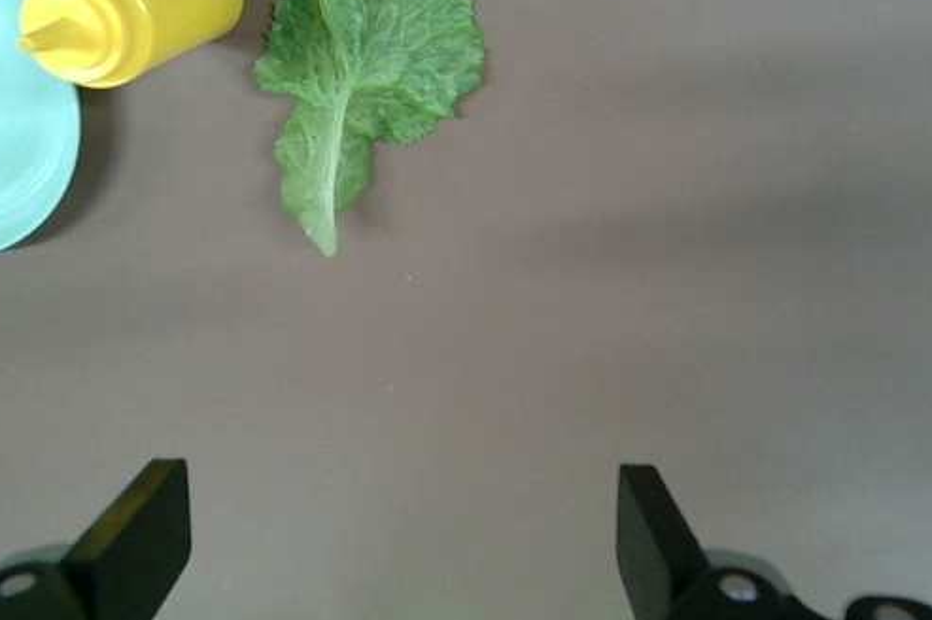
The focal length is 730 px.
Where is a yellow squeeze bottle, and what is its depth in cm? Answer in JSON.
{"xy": [103, 21], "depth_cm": 26.2}
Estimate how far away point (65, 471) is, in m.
0.517
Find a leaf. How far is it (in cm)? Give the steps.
Pixel: (375, 42)
Edges: (275, 14), (417, 139)
Size in the image = sqrt((417 - 275)**2 + (139 - 14)**2) = 189 px
Physical size ~ 10.6 cm
Depth = focal length * physical size / size in the image = 730 * 10.6 / 189 = 40.9 cm
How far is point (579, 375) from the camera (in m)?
0.489
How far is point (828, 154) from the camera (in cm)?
43.6
